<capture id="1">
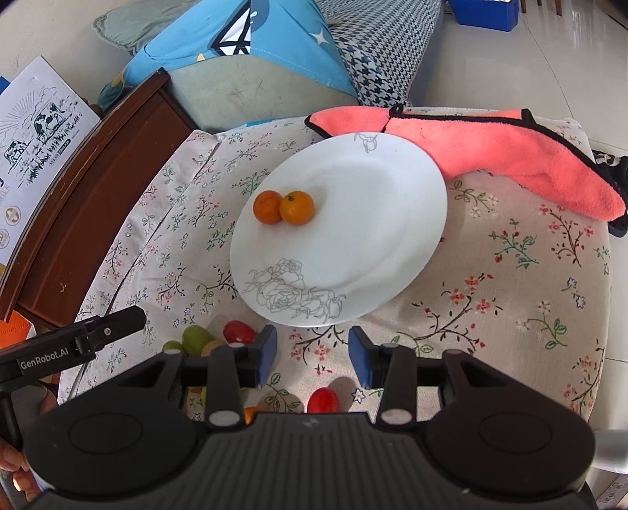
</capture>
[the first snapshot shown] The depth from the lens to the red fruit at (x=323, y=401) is 6.7 in.
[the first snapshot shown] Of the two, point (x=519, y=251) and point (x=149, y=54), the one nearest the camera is point (x=519, y=251).
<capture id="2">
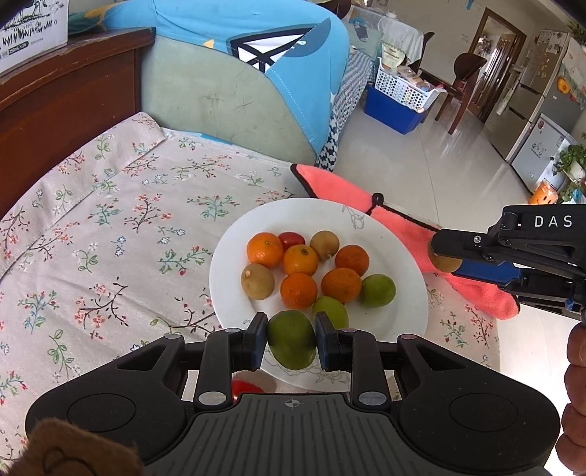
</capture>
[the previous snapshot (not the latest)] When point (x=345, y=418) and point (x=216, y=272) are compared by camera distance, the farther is point (x=216, y=272).
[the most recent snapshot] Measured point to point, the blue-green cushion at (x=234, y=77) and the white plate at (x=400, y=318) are 14.2 in apart.
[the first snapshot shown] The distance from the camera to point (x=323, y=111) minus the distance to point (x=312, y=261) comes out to 2.9 in.
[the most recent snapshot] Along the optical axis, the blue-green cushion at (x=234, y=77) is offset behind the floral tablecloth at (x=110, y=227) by 3.1 in.
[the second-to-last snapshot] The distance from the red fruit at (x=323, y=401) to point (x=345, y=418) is 4.9 in.
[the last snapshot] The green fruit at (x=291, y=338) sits 5.2 in from the camera.
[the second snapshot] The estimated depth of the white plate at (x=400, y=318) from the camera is 9.1 in.
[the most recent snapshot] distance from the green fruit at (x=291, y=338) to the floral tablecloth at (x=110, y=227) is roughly 8.9 in
